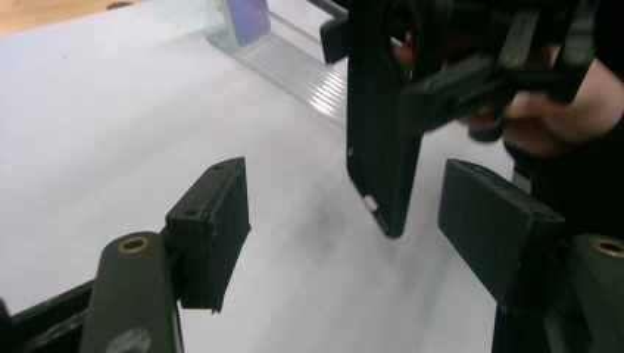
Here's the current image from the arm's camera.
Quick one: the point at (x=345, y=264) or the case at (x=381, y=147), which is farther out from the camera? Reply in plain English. That would be the point at (x=345, y=264).
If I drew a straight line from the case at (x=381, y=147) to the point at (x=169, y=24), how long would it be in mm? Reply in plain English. 323 mm
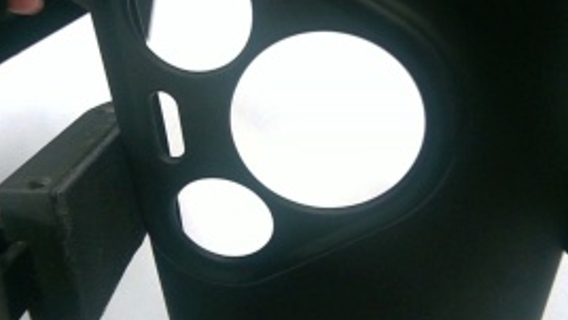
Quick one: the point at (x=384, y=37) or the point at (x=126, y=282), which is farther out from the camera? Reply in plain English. That would be the point at (x=126, y=282).
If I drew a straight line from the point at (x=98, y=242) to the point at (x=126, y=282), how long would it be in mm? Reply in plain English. 197 mm
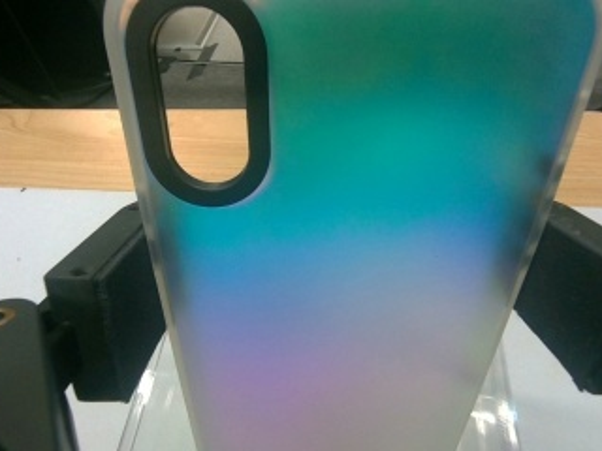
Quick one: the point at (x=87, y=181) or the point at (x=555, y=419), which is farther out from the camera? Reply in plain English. That would be the point at (x=87, y=181).
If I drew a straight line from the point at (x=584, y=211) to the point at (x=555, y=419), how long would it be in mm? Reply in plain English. 117 mm
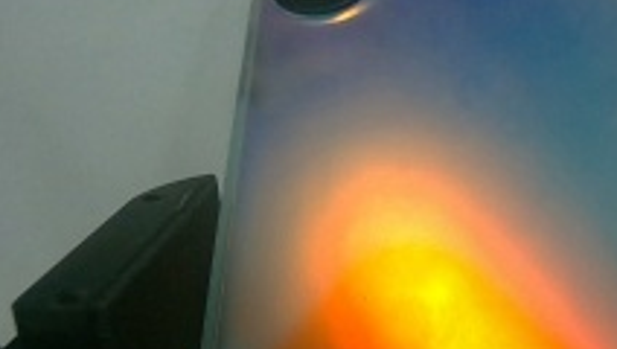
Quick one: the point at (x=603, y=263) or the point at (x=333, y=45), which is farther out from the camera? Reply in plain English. That would be the point at (x=333, y=45).
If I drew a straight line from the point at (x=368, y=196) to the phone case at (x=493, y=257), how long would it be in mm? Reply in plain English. 18 mm
